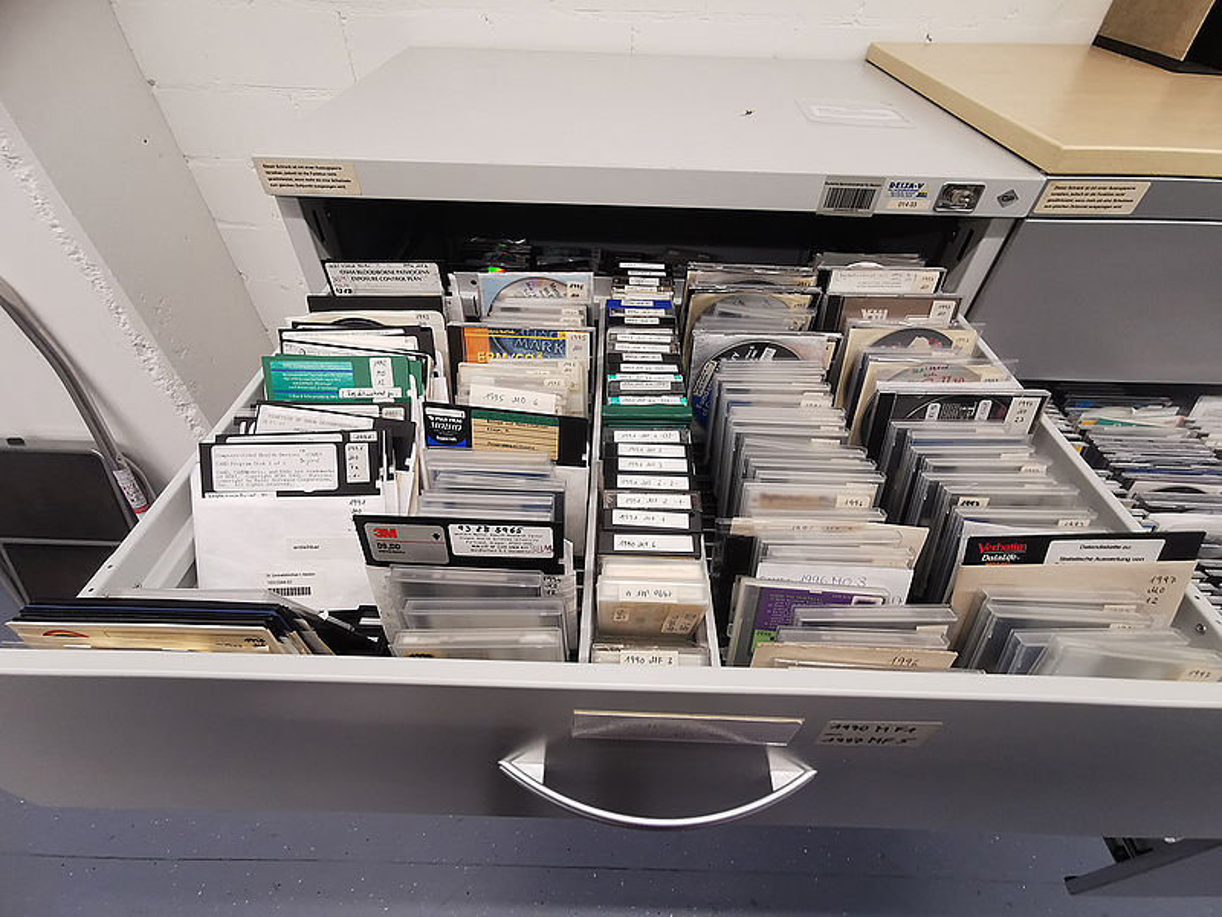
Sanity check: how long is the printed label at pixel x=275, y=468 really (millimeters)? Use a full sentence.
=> A ruler laid along the printed label at pixel x=275, y=468 would read about 100 mm.
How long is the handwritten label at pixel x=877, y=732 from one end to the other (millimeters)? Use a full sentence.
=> From one end to the other, the handwritten label at pixel x=877, y=732 is roughly 74 mm.
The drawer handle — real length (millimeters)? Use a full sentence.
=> The overall length of the drawer handle works out to 194 mm.
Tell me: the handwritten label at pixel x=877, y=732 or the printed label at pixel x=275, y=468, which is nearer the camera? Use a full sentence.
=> Of the two, the handwritten label at pixel x=877, y=732 and the printed label at pixel x=275, y=468, the one nearest the camera is the handwritten label.
